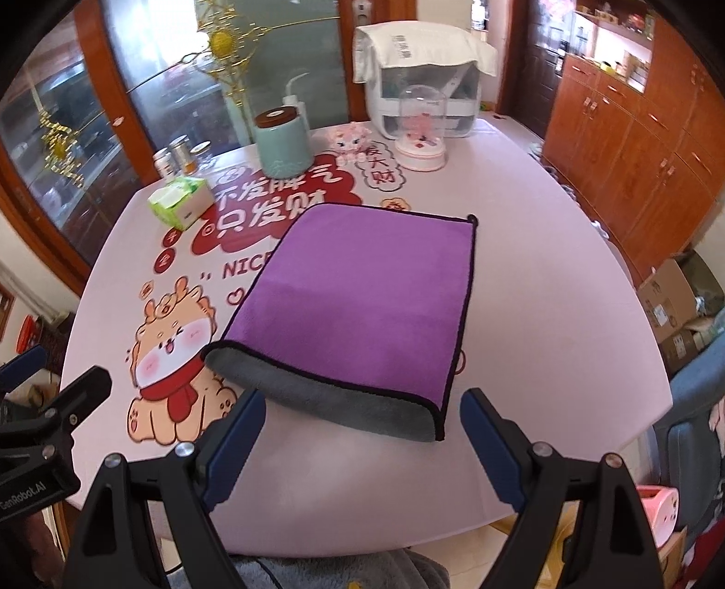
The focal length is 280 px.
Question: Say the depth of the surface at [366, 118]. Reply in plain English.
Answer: Estimated at 69.6 centimetres.

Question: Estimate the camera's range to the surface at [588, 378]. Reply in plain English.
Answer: It's 27.3 centimetres away.

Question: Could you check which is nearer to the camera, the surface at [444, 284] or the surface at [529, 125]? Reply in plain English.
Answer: The closer one is the surface at [444, 284].

